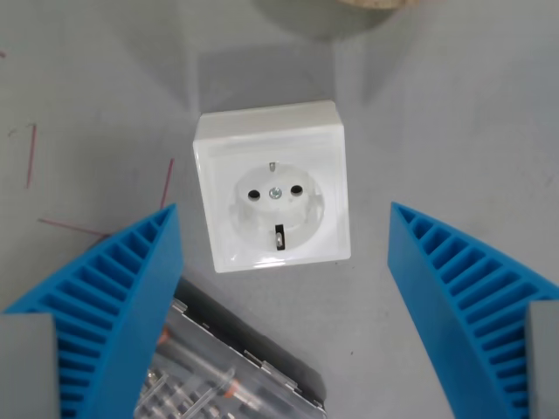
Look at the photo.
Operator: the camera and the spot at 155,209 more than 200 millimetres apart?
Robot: Yes
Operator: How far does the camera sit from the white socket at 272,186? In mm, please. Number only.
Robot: 233
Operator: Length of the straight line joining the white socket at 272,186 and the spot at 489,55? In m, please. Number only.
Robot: 0.117
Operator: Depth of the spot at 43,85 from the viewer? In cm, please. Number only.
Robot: 24.6
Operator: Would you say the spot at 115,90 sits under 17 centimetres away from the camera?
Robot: No
